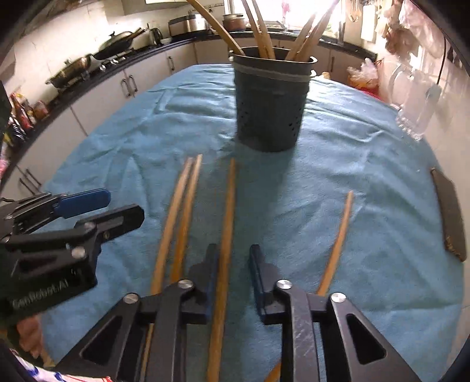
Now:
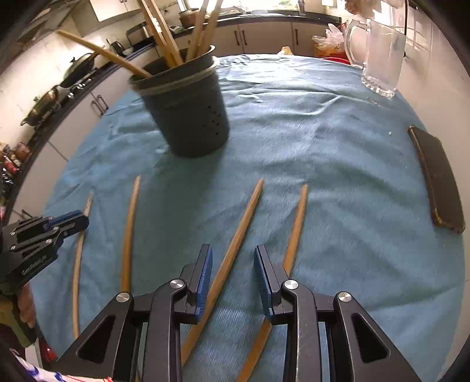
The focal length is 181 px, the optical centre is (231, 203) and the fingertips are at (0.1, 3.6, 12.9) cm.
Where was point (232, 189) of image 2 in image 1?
[307, 189]
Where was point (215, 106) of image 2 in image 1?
[301, 110]
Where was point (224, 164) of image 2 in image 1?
[296, 164]
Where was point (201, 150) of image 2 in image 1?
[280, 145]
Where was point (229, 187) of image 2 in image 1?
[303, 186]
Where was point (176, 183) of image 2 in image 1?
[244, 171]
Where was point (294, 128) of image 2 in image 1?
[351, 149]
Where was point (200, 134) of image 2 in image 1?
[283, 130]
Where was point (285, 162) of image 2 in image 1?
[348, 176]
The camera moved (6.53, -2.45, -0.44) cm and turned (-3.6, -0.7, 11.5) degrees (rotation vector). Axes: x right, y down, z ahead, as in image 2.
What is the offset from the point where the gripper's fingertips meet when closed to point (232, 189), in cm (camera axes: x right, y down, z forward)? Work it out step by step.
Same point in image 1: (307, 189)
Lens distortion: small
With the camera's turn undone = (307, 189) rotated by (3.6, 0.7, -11.5) degrees = (305, 162)
Parallax in x = 305 - 232 = 73 px
Pixels from centre = 305 - 231 = 74 px
Depth = (focal length * move right - pixels from centre * move ahead) / parallax = (181 * 6.53 - 74 * (-0.44)) / 73 = (1181.93 - (-32.56)) / 73 = 1214.49 / 73 = 16.6 cm
Right of the camera = (x - centre x) * depth / focal length = (232 - 231) * 16.6 / 181 = 0.1 cm
Down from the camera = (y - centre y) * depth / focal length = (189 - 203) * 16.6 / 181 = -1.3 cm
From the fingertips = (right, down, depth) - fingertips = (0.1, -1.3, 16.6) - (0.1, 3.6, 12.9) = (0.0, -4.9, 3.7) cm
Between the fingers? no
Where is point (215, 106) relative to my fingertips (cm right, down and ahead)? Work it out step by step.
Same point in image 1: (301, 110)
Lens distortion: too large to triangulate
Estimated depth ≈ 15.0 cm
Right of the camera ≈ -1.5 cm
Down from the camera ≈ -8.9 cm
From the fingertips = (right, down, depth) - fingertips = (-1.5, -8.9, 15.0) - (0.1, 3.6, 12.9) = (-1.6, -12.5, 2.1) cm
Between the fingers? no
